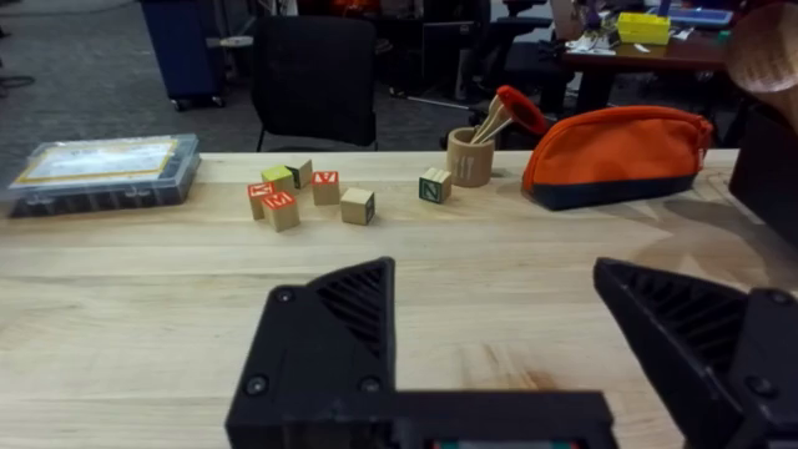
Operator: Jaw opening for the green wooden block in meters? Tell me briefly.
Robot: About 0.039 metres across.
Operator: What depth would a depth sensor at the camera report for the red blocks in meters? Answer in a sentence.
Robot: The depth is 0.507 metres.
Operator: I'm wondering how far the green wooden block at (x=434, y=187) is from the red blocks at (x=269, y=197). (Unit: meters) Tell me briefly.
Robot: Close to 0.191 metres.
